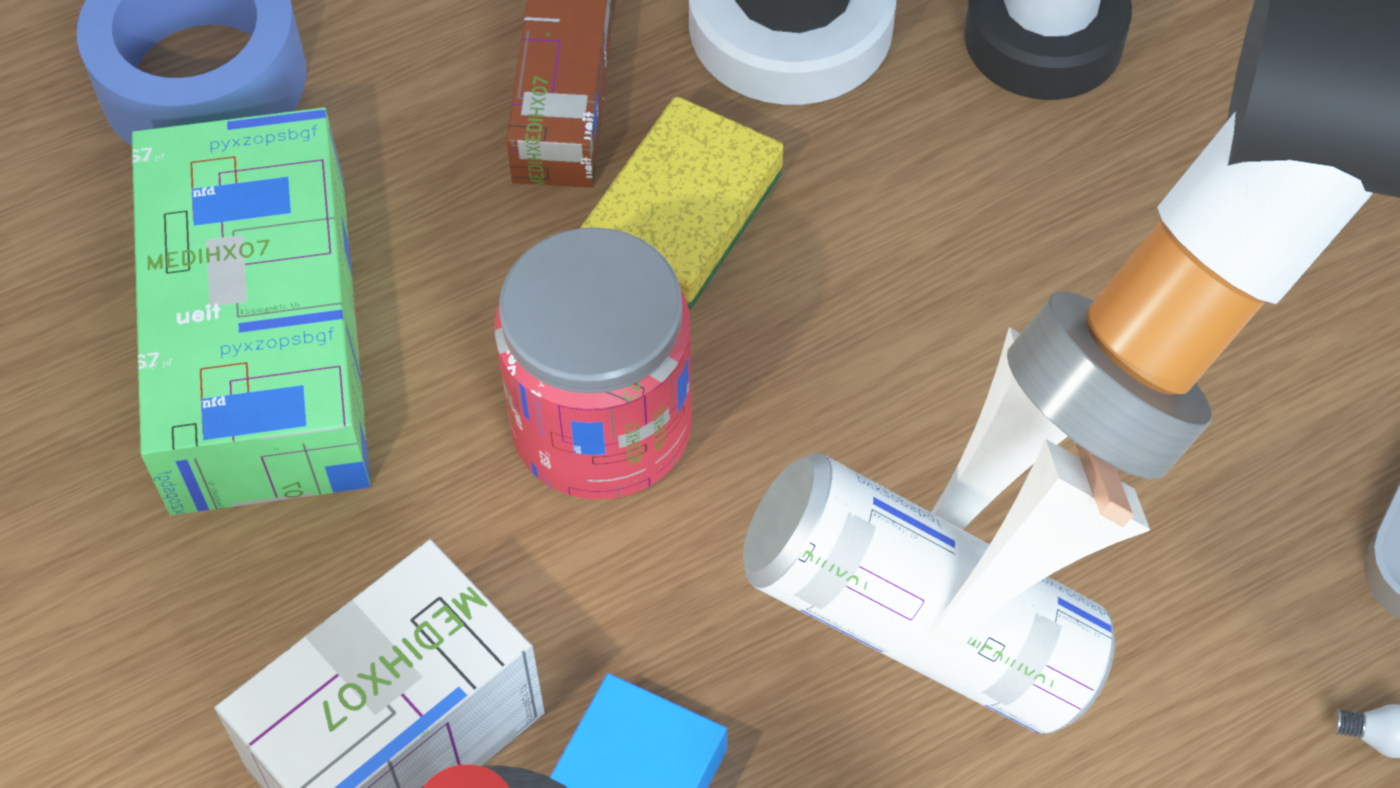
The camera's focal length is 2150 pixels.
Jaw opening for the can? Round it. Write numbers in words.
five centimetres
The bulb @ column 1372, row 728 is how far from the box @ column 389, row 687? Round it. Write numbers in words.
forty-three centimetres
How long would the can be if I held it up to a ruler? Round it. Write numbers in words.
fourteen centimetres
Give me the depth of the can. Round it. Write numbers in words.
seventy-five centimetres
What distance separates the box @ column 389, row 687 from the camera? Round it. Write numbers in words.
ninety-one centimetres
